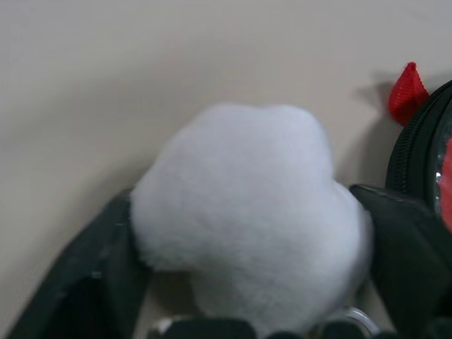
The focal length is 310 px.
1. 80 mm wide hole, the white pull charm pass or not
Return a boolean.
true
2. How far does the white pull charm lie from the point of view of this shot? Answer in millimeters. Number only.
67
